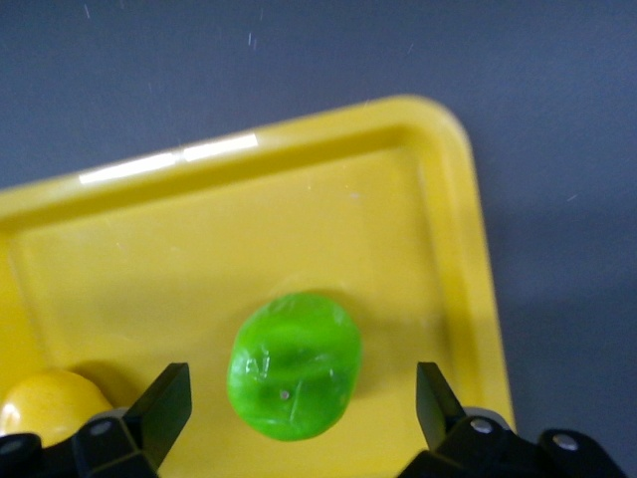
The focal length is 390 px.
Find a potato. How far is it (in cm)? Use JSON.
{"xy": [49, 403], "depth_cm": 21.6}
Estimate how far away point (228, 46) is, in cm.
22.9
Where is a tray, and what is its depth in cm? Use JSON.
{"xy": [299, 229], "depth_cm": 24.1}
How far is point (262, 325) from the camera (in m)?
0.194
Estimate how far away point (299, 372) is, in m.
0.186
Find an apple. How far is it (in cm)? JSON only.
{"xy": [294, 365], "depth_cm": 18.6}
